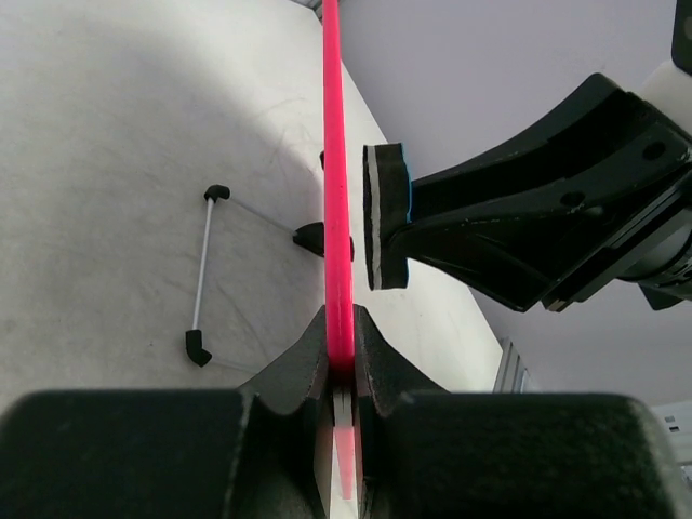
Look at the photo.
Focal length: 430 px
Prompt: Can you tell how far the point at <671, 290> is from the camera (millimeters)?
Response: about 233 mm

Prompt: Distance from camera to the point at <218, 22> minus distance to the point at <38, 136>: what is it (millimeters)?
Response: about 224 mm

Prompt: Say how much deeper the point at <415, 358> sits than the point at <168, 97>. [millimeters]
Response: about 156 mm

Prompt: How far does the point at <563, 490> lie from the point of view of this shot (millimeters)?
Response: about 29 mm

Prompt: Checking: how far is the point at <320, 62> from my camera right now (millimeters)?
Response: about 671 mm

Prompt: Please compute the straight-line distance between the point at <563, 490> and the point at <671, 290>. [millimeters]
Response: about 262 mm

